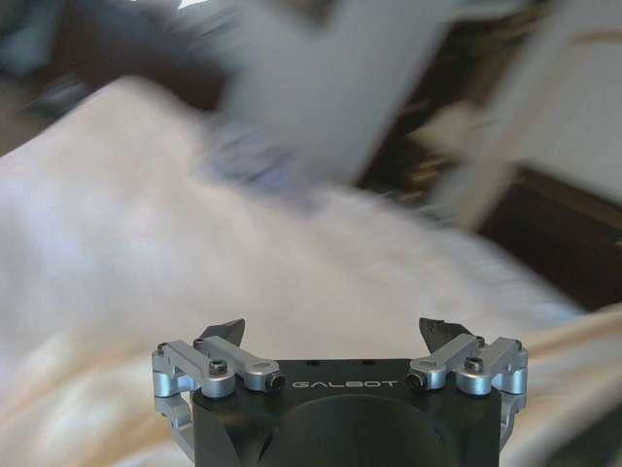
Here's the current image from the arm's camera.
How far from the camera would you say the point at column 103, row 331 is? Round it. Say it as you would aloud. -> thirty-nine centimetres
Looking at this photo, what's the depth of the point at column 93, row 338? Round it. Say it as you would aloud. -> thirty-eight centimetres
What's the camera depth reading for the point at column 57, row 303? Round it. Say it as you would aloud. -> thirty-nine centimetres
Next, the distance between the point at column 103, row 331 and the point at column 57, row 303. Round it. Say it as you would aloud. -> six centimetres
